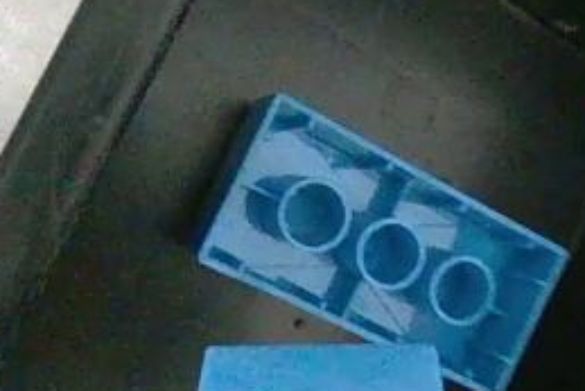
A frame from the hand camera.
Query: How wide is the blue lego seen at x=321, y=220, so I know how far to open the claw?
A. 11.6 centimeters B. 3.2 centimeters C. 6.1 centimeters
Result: B
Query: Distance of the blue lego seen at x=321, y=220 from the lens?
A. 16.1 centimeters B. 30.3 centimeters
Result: A
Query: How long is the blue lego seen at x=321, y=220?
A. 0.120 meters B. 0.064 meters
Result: B
